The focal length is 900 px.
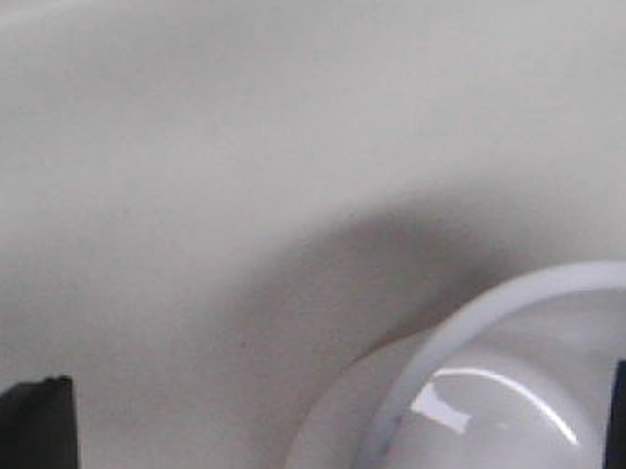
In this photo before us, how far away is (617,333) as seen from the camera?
179 millimetres

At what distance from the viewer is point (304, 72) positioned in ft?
0.75

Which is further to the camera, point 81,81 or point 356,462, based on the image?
point 81,81

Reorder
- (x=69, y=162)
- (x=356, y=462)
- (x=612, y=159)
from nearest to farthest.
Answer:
(x=356, y=462), (x=69, y=162), (x=612, y=159)

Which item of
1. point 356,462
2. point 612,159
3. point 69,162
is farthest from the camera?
point 612,159

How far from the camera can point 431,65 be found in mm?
235

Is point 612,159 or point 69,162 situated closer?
point 69,162

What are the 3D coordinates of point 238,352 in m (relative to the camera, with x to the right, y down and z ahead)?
(-0.018, 0.028, 0.214)

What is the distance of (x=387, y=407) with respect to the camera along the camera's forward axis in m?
0.13

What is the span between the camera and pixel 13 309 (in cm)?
20.6

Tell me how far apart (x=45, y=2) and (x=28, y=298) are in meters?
0.07

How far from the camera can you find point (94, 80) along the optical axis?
21.8 centimetres

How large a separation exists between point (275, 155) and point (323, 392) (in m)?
0.06

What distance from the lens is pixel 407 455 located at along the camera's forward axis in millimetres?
217

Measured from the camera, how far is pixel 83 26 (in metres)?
0.22

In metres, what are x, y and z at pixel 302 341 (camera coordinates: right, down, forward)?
(-0.002, 0.026, 0.217)

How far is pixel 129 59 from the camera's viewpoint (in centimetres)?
22.1

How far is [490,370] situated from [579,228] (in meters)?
0.04

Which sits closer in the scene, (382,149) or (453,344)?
(453,344)

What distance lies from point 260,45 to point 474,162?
0.06 meters

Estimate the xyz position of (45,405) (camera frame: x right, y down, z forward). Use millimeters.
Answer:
(-30, 19, 103)

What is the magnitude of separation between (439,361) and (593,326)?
6.0cm
